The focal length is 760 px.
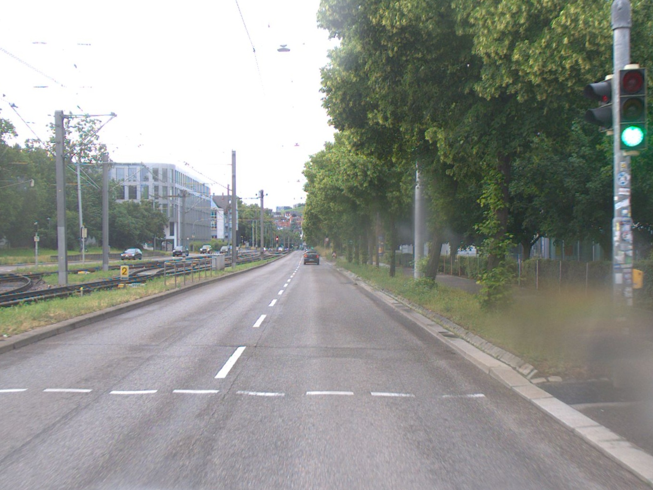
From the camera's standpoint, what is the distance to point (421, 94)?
20.1 m

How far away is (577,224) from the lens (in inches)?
990

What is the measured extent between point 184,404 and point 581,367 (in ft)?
15.4

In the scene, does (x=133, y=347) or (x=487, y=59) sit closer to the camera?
(x=133, y=347)

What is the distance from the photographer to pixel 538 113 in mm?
15206

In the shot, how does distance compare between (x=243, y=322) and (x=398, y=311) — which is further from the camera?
(x=398, y=311)

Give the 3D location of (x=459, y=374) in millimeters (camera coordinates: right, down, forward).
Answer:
(1693, 1575, 9751)

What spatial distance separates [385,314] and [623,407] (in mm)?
11503

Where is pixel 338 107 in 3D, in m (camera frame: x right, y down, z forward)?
(0.28, -3.00, 17.49)

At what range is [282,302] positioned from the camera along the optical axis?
72.6ft

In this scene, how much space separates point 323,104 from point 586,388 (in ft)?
36.1

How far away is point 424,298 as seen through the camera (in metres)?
20.8

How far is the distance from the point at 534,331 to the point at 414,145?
680 inches

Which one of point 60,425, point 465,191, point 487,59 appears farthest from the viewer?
point 465,191

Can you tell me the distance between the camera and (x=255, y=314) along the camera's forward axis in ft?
58.7

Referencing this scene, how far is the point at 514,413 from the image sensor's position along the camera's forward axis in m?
7.26

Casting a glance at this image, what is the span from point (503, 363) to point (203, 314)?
945 centimetres

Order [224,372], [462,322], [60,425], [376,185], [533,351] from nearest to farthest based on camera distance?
[60,425] → [224,372] → [533,351] → [462,322] → [376,185]

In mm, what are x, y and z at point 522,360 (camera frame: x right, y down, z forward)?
(2493, 1403, 9738)

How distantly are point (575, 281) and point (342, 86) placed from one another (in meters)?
12.0

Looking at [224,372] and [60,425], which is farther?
[224,372]

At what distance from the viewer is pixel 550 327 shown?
13373 mm

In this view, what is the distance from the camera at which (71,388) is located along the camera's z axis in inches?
324
